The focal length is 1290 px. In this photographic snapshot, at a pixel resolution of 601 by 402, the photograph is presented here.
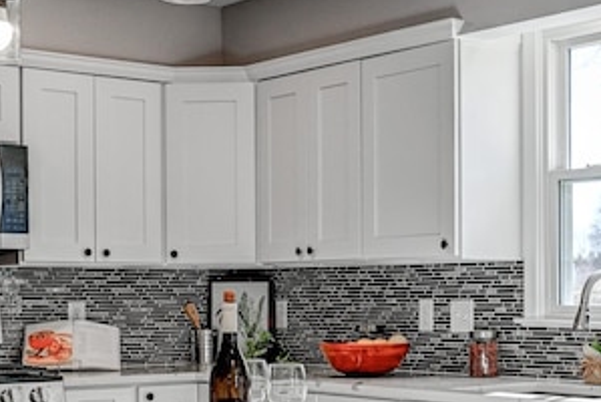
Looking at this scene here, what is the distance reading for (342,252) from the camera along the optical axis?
17.4 feet

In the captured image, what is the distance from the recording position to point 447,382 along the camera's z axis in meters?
4.69

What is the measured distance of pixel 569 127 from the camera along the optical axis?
4.85 meters

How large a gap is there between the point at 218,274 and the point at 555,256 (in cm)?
190

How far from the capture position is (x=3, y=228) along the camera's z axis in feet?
17.2

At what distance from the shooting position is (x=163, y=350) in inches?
238

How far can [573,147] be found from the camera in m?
4.83

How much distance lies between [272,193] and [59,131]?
3.11ft

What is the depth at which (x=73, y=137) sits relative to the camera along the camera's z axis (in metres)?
5.54

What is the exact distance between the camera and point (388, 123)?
5.07 metres

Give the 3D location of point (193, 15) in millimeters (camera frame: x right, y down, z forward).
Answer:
(-504, -881, 6221)

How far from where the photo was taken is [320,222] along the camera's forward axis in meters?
5.42

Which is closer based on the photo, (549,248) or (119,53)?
(549,248)

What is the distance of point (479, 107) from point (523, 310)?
0.79 m

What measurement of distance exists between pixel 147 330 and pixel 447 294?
1541mm

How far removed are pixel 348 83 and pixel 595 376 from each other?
162 cm

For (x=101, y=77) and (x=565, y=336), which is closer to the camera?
(x=565, y=336)

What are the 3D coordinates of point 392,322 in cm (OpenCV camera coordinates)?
(39, 52, 545)

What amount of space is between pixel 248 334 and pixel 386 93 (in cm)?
133

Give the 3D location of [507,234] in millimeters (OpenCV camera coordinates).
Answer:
(790, 126, 4888)
